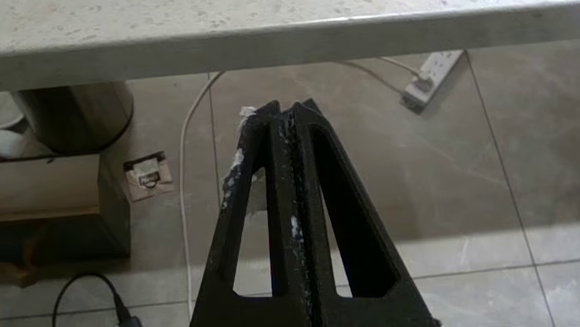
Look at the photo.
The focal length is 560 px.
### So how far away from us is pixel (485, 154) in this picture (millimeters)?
~1236 mm

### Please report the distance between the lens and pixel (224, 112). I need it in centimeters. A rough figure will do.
~123 cm

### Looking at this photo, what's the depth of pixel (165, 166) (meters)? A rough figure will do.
~1.17 m

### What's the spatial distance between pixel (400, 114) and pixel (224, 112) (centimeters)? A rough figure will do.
~39 cm

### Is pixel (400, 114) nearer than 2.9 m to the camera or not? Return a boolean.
true

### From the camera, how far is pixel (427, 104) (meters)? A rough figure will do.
~1.28 m

